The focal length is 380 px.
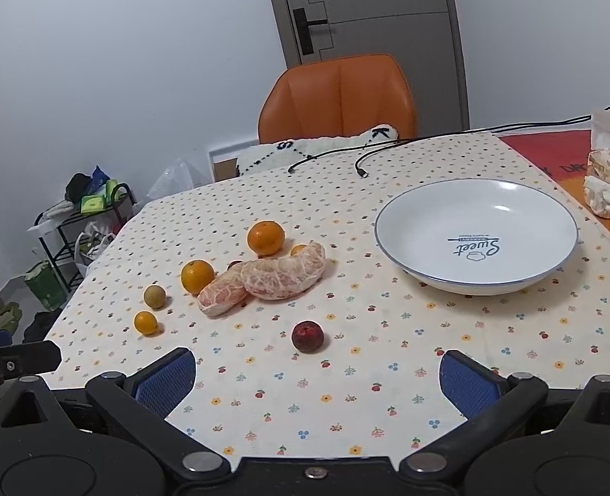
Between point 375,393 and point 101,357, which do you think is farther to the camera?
point 101,357

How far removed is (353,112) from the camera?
1073mm

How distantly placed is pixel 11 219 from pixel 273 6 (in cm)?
216.1

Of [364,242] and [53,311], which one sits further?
[53,311]

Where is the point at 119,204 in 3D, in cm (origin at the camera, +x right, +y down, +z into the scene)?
(-99.3, -23.9, 186.9)

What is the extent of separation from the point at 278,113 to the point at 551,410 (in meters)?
1.130

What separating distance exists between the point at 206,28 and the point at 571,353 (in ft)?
6.331

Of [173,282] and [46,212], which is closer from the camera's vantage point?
[173,282]

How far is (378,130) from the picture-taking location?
38.33 inches

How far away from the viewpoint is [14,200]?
2003 mm

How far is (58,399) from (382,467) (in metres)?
0.077

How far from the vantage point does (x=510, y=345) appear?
10.24 inches

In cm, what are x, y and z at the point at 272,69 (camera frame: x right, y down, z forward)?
(-16.3, -87.9, 173.8)

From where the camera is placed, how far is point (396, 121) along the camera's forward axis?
969 millimetres

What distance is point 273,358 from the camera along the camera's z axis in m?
0.310

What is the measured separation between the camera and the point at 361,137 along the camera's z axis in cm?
100.8

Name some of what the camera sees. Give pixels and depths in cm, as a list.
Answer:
- floral-print tablecloth [408, 384]: 25.8 cm

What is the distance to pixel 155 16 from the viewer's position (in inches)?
61.38
